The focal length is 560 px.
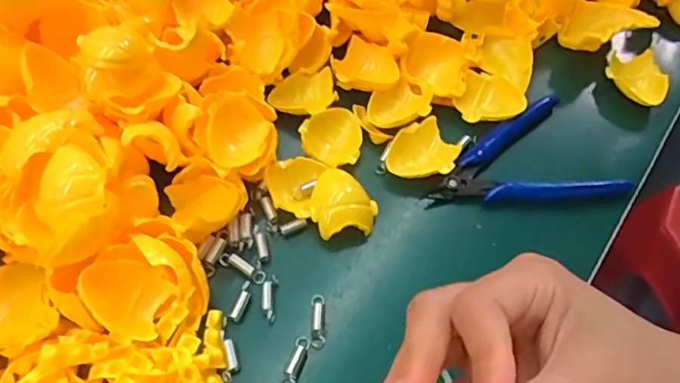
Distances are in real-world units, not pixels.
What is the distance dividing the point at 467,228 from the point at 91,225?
20.6cm

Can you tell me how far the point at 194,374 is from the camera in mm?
274

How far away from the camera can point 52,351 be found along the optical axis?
0.863 feet

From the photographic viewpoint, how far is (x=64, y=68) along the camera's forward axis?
320 millimetres

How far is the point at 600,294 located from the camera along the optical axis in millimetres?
218

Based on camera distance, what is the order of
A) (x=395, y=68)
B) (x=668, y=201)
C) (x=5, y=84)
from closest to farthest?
(x=5, y=84)
(x=395, y=68)
(x=668, y=201)

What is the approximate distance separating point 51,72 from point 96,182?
9.0 centimetres

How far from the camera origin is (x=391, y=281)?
1.045 feet

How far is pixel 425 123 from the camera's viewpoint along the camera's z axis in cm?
35.8

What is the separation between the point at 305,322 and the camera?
0.30m

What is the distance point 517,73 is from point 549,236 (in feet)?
0.41

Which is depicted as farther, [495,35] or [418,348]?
[495,35]

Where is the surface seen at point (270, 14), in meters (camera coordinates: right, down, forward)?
(-0.046, -0.118, 0.374)

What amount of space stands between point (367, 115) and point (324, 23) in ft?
0.25

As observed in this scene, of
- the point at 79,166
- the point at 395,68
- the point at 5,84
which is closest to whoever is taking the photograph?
the point at 79,166

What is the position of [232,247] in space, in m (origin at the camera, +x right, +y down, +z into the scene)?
(-0.062, 0.032, 0.322)

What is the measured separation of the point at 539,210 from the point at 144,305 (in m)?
0.23

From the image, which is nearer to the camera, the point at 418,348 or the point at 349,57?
the point at 418,348

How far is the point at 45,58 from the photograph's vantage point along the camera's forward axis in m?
0.31

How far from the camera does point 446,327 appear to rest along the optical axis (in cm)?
19.7

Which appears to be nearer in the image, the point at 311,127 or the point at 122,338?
the point at 122,338

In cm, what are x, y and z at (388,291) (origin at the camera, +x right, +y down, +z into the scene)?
(2.7, 5.6, 31.6)

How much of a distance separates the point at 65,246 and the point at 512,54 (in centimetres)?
31.5
